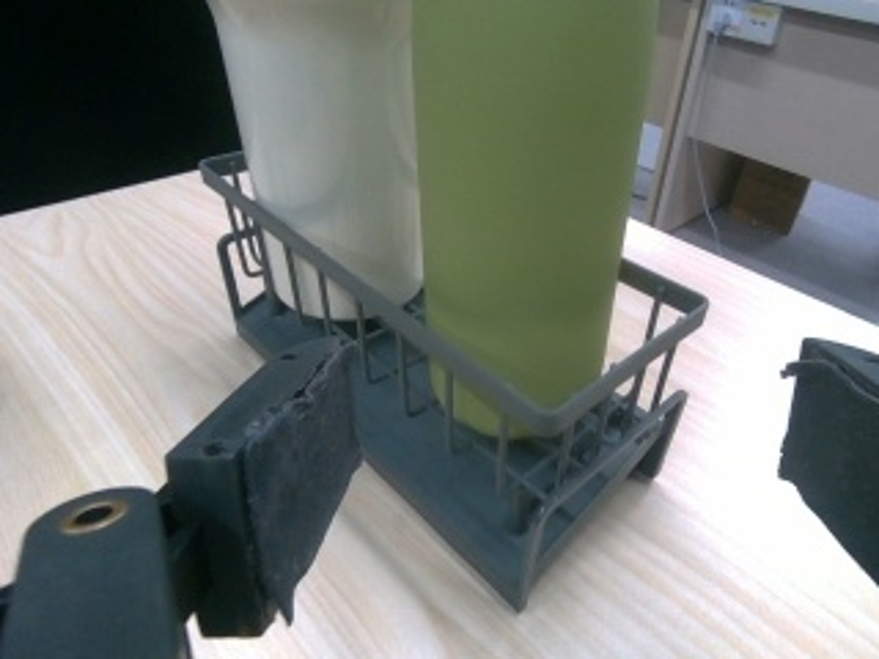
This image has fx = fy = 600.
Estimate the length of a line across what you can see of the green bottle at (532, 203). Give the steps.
Actual span ≈ 6.4 cm
Opposite edges: (421, 203), (627, 203)
Span in pixels = 627 − 421 = 206 px
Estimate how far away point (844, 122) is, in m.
1.43
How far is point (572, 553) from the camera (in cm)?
25.0
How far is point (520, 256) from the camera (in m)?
0.18
